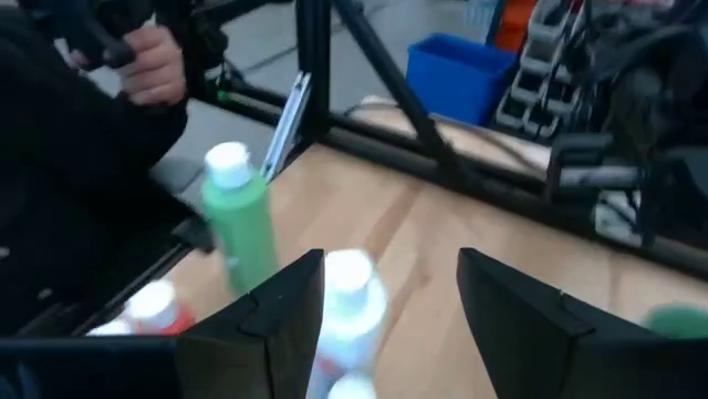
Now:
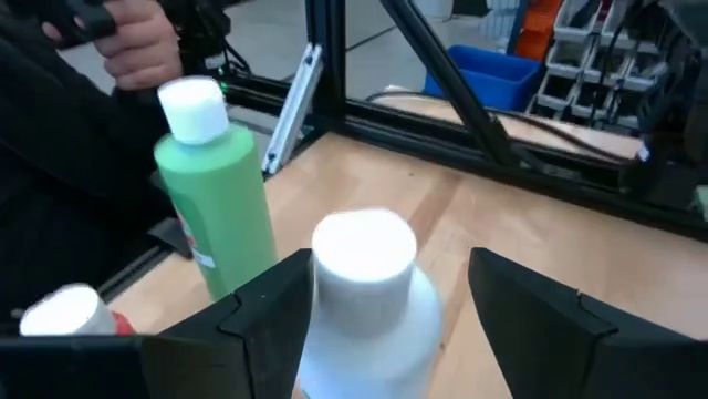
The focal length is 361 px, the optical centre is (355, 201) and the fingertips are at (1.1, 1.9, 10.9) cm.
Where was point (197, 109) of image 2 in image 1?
[234, 170]
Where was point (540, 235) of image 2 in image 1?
[477, 236]
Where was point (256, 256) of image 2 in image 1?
[267, 259]
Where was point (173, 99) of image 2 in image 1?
[216, 161]
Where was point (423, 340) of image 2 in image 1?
[376, 315]
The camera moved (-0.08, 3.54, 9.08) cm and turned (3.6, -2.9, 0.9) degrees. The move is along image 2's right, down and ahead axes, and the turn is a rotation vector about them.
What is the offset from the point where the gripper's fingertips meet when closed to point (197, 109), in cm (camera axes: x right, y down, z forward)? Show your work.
In image 1: (234, 170)
Lens distortion: small
Corrected for the turn = (234, 170) rotated by (-3.6, 2.9, -0.9) degrees = (254, 195)
Disparity in y = 195 - 109 = 86 px
Pixels from centre = 195 - 201 = -6 px
Depth = (focal length * move down - pixels from centre * move ahead) / disparity = (361 * 3.54 - (-6) * 9.08) / 86 = (1277.94 - (-54.48)) / 86 = 1332.42 / 86 = 15.5 cm
Right of the camera = (x - centre x) * depth / focal length = (197 - 355) * 15.5 / 361 = -6.8 cm
Down from the camera = (y - centre y) * depth / focal length = (109 - 201) * 15.5 / 361 = -4.0 cm
From the fingertips = (right, down, depth) - fingertips = (-6.8, -4.0, 15.5) - (1.1, 1.9, 10.9) = (-7.9, -5.9, 4.6) cm
Would closing now pinch that exact spot? no
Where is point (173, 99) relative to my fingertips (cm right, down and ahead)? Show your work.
In image 1: (216, 161)
Lens distortion: small
Corrected for the turn = (216, 161) rotated by (-3.6, 2.9, -0.9) degrees = (237, 186)
Disparity in y = 186 - 99 = 87 px
Pixels from centre = 186 - 201 = -15 px
Depth = (focal length * move down - pixels from centre * move ahead) / disparity = (361 * 3.54 - (-15) * 9.08) / 87 = (1277.94 - (-136.2)) / 87 = 1414.14 / 87 = 16.3 cm
Right of the camera = (x - centre x) * depth / focal length = (173 - 355) * 16.3 / 361 = -8.2 cm
Down from the camera = (y - centre y) * depth / focal length = (99 - 201) * 16.3 / 361 = -4.6 cm
From the fingertips = (right, down, depth) - fingertips = (-8.2, -4.6, 16.3) - (1.1, 1.9, 10.9) = (-9.3, -6.5, 5.4) cm
Would closing now pinch that exact spot? no
